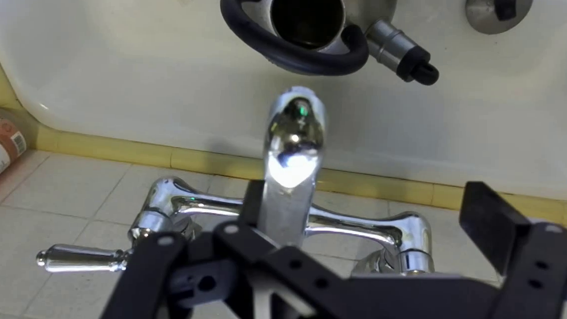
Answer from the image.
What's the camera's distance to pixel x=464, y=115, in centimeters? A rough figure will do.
49 centimeters.

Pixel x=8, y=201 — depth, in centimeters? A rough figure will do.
42 centimeters.

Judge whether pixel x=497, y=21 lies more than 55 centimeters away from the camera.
No.

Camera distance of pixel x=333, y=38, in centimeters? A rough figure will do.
37 centimeters.

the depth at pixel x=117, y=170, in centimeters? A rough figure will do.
47 centimeters.

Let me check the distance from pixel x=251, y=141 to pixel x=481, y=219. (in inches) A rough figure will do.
13 inches.

